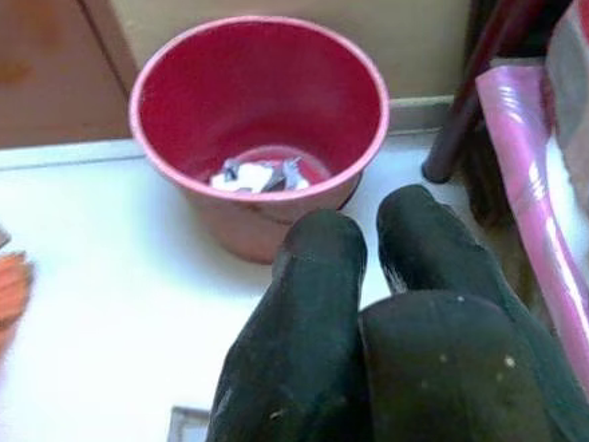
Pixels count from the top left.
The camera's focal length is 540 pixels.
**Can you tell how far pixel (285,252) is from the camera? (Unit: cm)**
8.5 cm

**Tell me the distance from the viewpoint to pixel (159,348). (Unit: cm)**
78.1 cm

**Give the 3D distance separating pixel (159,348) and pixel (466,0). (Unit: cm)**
62.0 cm

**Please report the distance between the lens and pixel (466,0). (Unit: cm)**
65.9 cm

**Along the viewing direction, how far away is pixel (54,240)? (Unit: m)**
0.853 m

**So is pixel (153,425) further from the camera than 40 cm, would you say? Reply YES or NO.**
YES

